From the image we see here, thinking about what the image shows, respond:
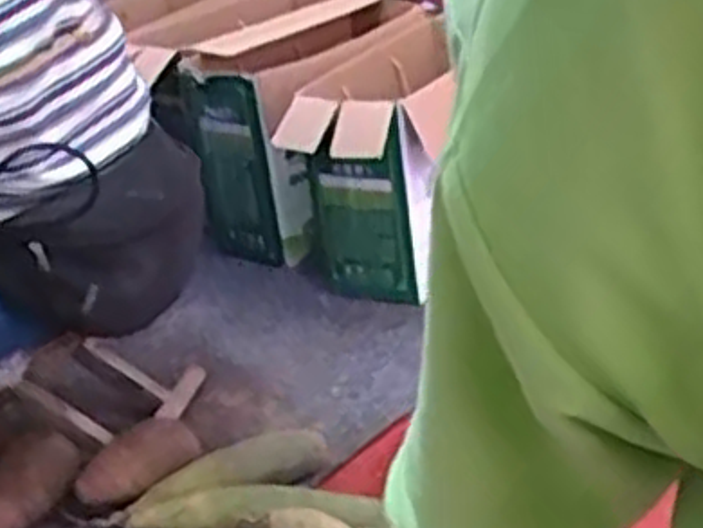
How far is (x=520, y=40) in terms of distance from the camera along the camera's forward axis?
0.200 meters

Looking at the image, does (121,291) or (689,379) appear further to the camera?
(121,291)

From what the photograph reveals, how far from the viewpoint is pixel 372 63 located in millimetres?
1526

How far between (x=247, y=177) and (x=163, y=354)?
0.993 ft

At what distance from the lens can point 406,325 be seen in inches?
50.70

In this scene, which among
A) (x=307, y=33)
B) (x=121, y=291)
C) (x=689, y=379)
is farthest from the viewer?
(x=307, y=33)

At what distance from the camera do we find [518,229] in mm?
211

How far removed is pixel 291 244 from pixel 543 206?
4.241ft

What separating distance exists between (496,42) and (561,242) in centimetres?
3.9

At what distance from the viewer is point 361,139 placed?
127.8 cm

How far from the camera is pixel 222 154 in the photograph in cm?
153.3

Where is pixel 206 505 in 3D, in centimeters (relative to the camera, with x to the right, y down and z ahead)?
(-13.4, 22.3, 99.2)

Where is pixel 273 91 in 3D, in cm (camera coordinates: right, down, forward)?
(-10.0, -22.3, 147.4)

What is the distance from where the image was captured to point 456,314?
25.5 centimetres

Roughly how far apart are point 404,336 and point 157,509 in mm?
369

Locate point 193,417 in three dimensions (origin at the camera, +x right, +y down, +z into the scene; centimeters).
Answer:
(-17.4, 17.1, 120.2)

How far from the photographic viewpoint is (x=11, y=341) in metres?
0.972

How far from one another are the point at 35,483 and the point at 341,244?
51.5 centimetres

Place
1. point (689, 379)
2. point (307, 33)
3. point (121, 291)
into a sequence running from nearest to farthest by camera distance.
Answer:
point (689, 379), point (121, 291), point (307, 33)

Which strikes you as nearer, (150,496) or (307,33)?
(150,496)

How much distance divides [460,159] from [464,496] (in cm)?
10.8

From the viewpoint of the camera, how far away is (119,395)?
1259 millimetres
